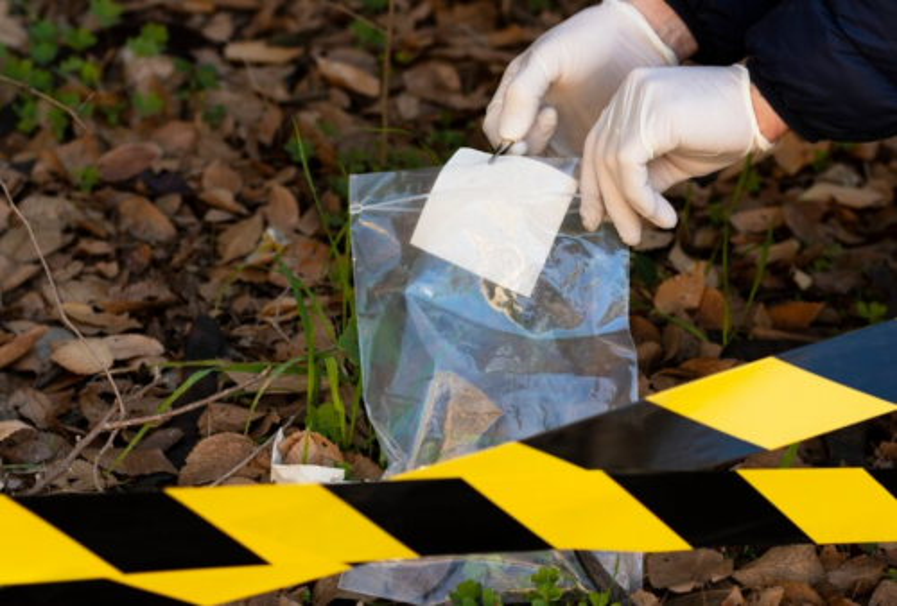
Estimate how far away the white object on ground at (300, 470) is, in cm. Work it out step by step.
Edges: (270, 470), (345, 470)
True span ≈ 4.5 cm
Span in the image = 345 − 270 = 75 px
Focal length ≈ 2640 px
Distance = focal length × true span ÷ span in the image = 2640 × 4.5 ÷ 75 = 158.4 cm
